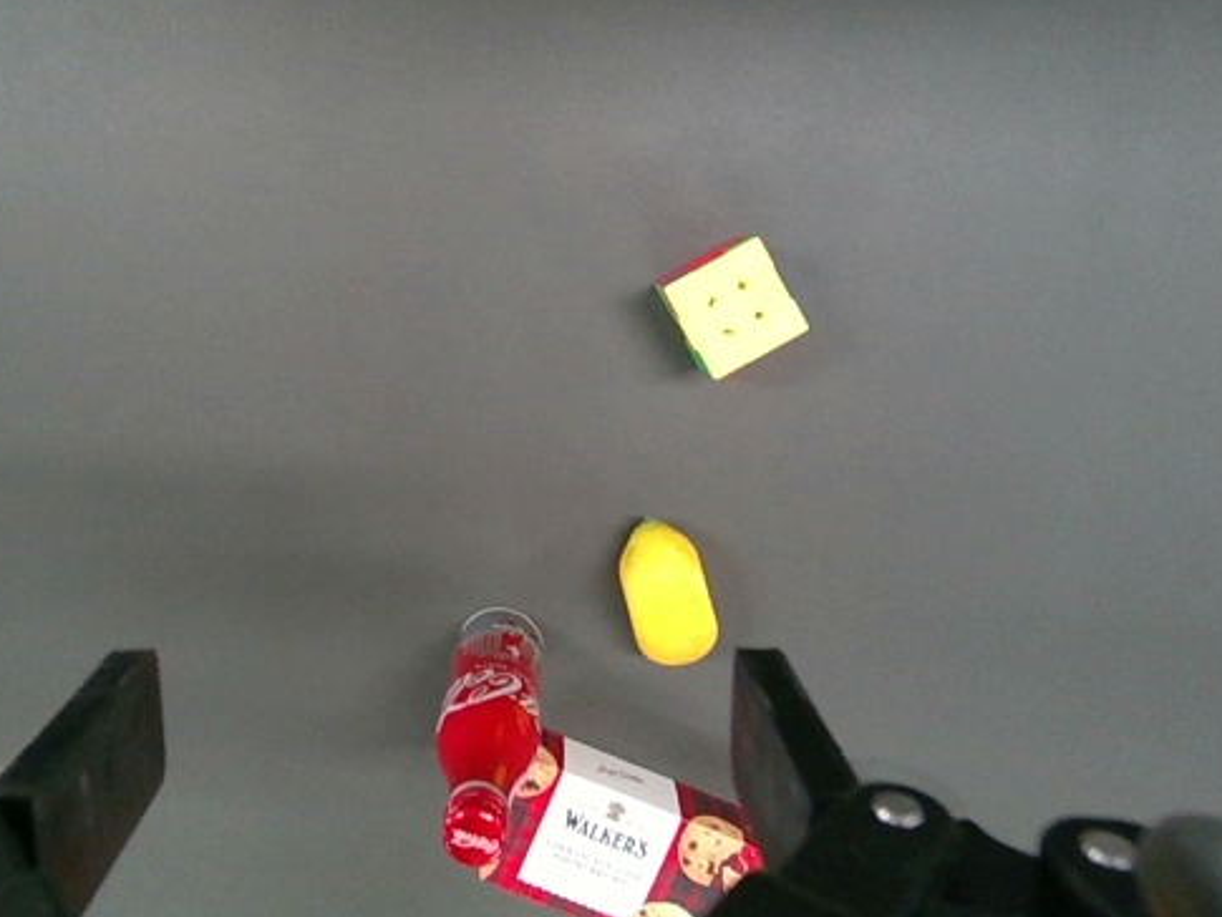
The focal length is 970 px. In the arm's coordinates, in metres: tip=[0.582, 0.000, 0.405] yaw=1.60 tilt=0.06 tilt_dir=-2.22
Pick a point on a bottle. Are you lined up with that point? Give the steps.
Bottle: pixel (490, 729)
Going straight down, the gripper lands at: (516, 357)
Offset right in the picture: about -0.013 m
Offset up in the picture: about -0.164 m
Picture right, in the arm's axes = (cos(yaw), sin(yaw)) = (cos(1.60), sin(1.60)) = (-0.029, 1.000)
Picture up, in the arm's axes = (-sin(yaw), cos(yaw)) = (-1.000, -0.029)
Move = offset right * picture right + offset up * picture up = -0.013 * (-0.029, 1.000) + (-0.164) * (-1.000, -0.029) = (0.164, -0.008) m
Target = tip + move = (0.582, 0.000) + (0.164, -0.008) = (0.746, -0.008) m
Distance to move = sqrt(0.164^2 + (-0.008)^2) = 0.164 m
Lined up (within 0.02 m)? 0.164 >= 0.02, so no
